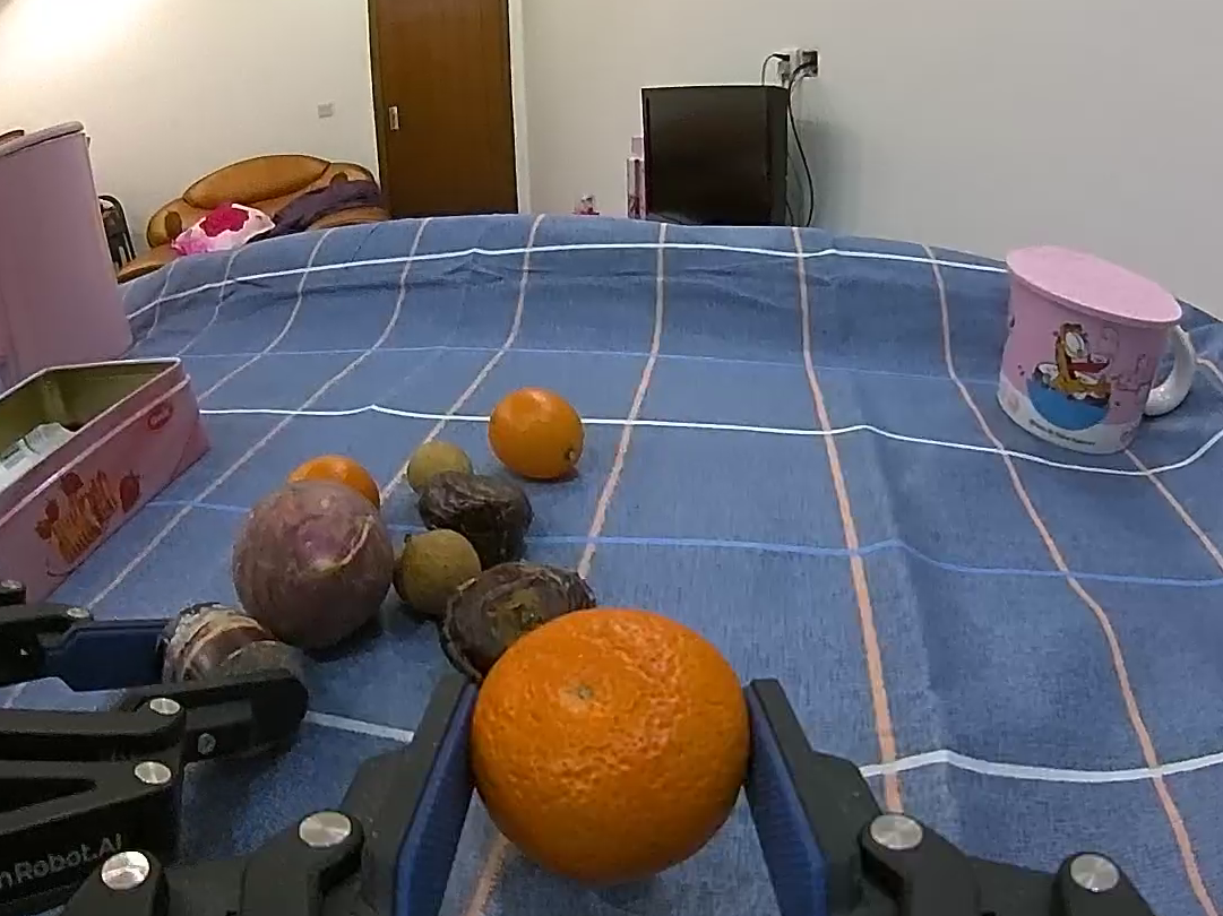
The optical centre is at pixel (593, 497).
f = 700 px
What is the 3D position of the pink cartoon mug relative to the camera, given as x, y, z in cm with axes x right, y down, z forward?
(23.1, -8.4, 26.3)
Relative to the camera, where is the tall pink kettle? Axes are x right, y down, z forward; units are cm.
(-44.5, -18.7, 39.7)
